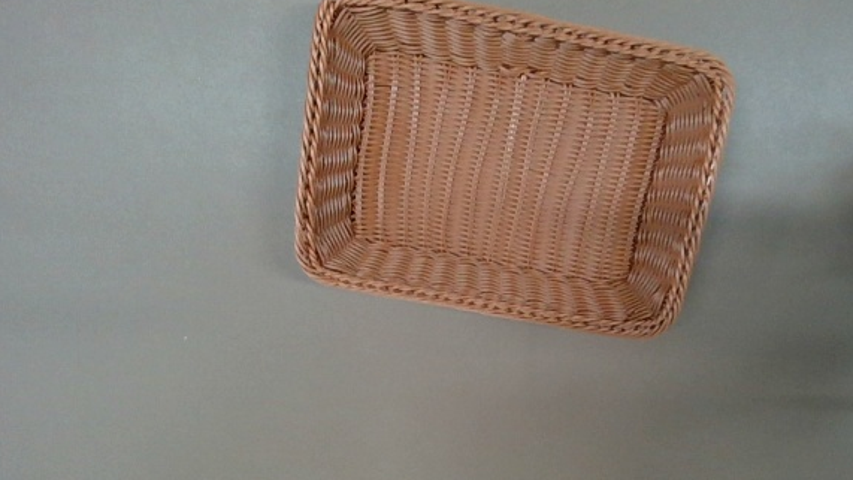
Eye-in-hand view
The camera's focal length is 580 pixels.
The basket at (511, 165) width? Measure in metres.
about 0.341 m
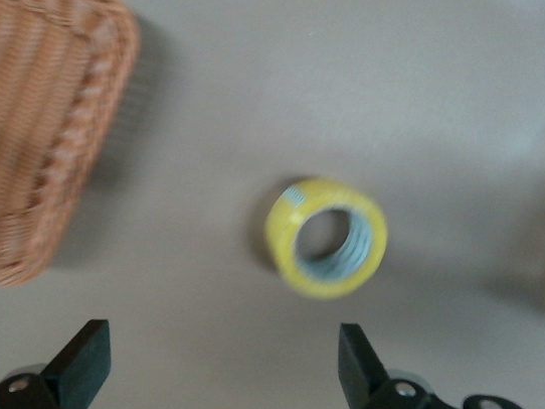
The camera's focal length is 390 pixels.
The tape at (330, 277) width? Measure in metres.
about 0.116 m
